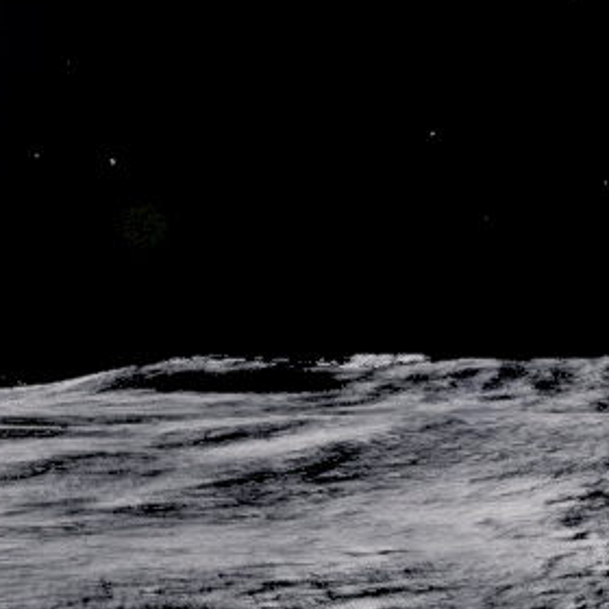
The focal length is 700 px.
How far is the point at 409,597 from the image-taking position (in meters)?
19.7

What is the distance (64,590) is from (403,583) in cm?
978

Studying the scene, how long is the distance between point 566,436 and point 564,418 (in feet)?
52.0

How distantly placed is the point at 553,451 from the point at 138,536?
32.9m

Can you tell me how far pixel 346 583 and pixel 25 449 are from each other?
39.2m

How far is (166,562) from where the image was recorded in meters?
22.3

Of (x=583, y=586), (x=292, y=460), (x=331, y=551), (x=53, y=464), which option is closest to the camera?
(x=583, y=586)

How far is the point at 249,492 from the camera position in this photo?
38.3 meters

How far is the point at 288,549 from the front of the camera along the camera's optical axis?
25.1m

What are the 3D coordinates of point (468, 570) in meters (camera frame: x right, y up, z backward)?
(5.30, -8.76, -22.77)

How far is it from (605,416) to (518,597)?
59.2m

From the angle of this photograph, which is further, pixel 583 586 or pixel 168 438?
pixel 168 438

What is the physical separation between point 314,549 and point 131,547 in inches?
256

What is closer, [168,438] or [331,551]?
[331,551]

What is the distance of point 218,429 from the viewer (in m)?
70.8

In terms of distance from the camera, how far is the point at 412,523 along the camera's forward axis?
99.7 feet

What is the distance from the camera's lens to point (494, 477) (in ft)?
138

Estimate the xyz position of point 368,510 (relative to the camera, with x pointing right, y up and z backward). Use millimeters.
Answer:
(3044, -10066, -33671)

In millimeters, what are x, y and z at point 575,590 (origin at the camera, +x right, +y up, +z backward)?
(7955, -8531, -20763)

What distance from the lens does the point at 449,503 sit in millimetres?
35314

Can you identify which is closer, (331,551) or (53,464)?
(331,551)

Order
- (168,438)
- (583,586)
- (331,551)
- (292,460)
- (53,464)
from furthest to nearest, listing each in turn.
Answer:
(168,438), (292,460), (53,464), (331,551), (583,586)

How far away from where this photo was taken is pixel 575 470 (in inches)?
1679
